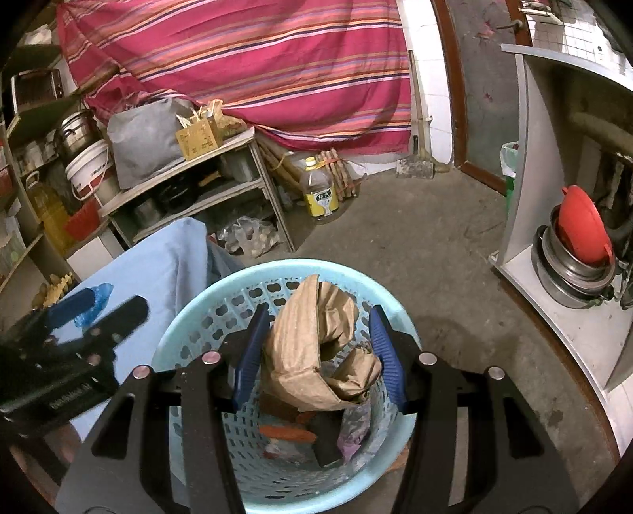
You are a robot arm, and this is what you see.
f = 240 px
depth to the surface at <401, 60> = 1043mm
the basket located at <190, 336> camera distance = 240mm
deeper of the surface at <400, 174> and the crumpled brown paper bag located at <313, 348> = the surface at <400, 174>
